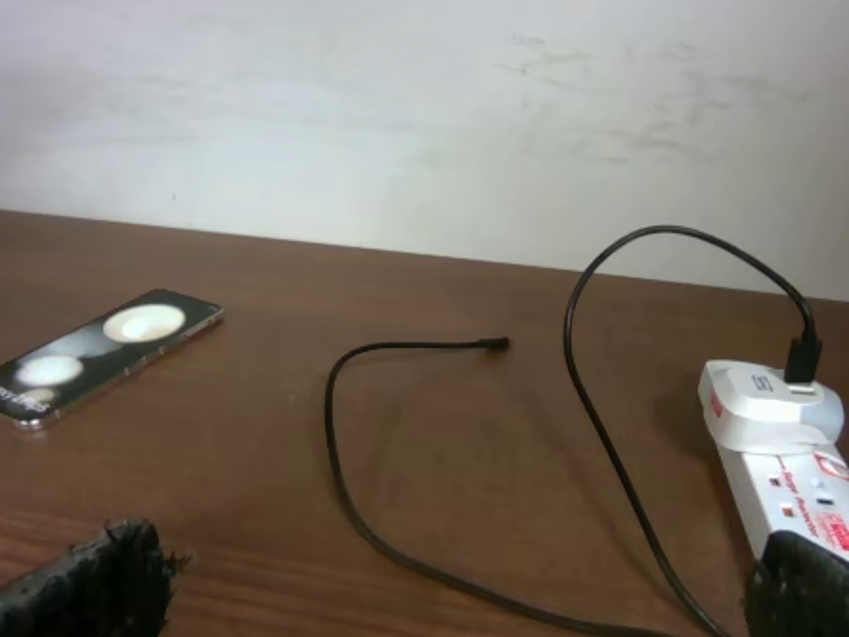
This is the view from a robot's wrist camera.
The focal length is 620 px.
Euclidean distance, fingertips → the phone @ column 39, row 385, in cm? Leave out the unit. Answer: 40.4
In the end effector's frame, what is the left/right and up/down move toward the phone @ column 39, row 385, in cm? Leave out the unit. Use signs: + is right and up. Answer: [-27.4, -12.5]
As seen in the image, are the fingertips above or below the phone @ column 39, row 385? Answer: below
